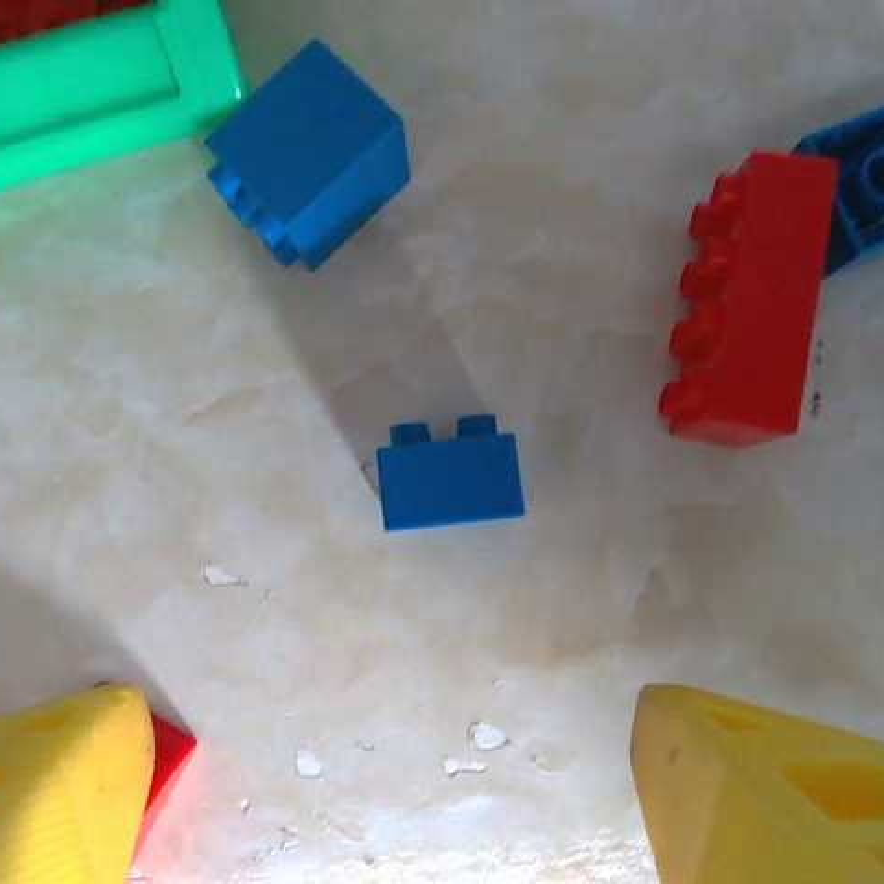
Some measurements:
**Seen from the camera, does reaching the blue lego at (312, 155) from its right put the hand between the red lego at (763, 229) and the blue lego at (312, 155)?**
yes

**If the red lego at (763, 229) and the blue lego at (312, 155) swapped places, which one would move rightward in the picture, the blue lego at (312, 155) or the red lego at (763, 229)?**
the blue lego

